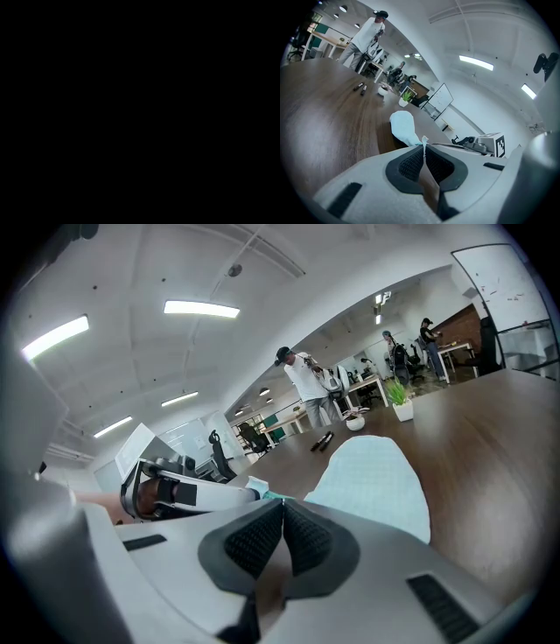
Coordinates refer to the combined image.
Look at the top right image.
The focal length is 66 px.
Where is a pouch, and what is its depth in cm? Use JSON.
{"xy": [403, 124], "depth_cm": 22.0}
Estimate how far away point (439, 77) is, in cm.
332.3
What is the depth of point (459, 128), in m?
2.570
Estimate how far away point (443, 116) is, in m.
3.101
